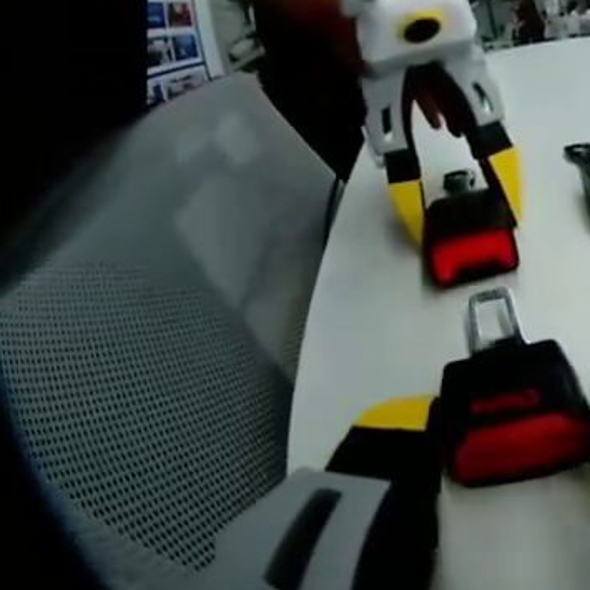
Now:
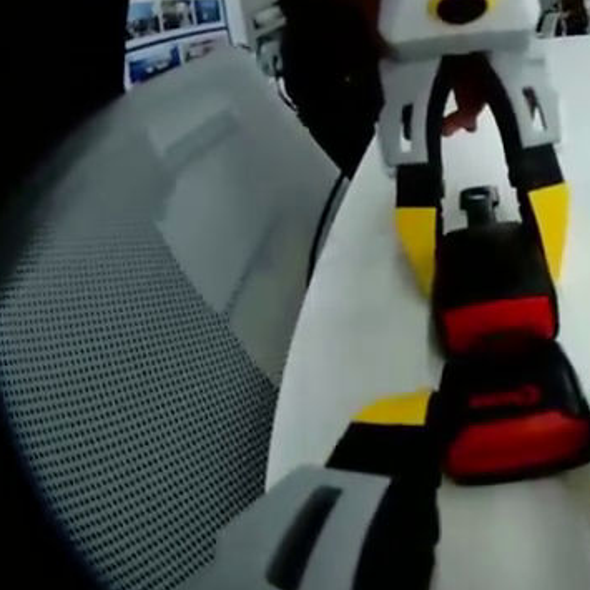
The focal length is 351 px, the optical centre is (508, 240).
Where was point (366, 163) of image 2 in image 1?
[360, 162]
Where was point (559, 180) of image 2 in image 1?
[509, 145]
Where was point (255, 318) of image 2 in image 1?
[276, 288]
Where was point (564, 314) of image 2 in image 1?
[526, 247]
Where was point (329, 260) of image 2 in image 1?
[336, 240]
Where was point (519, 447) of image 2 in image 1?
moved
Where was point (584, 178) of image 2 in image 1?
[542, 156]
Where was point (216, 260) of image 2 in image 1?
[243, 240]
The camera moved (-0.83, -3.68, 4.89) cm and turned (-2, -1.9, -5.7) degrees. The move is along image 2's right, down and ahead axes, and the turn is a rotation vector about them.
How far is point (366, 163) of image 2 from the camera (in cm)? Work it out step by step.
Same point in image 1: (360, 162)
Lens distortion: too large to triangulate
Depth by eye ≈ 35.8 cm
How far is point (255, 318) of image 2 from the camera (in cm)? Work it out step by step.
Same point in image 1: (276, 288)
Lens distortion: too large to triangulate
Depth by eye ≈ 16.9 cm
